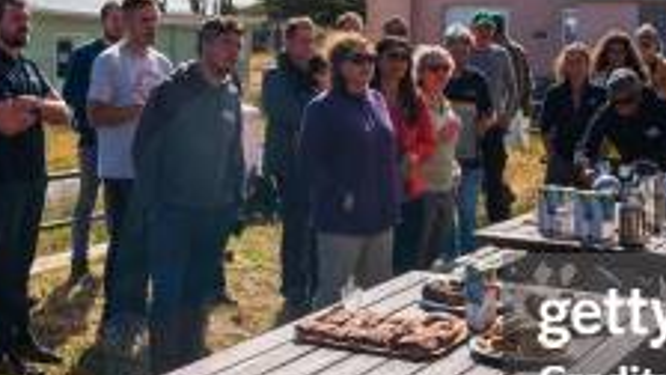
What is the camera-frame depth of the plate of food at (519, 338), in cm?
356.4
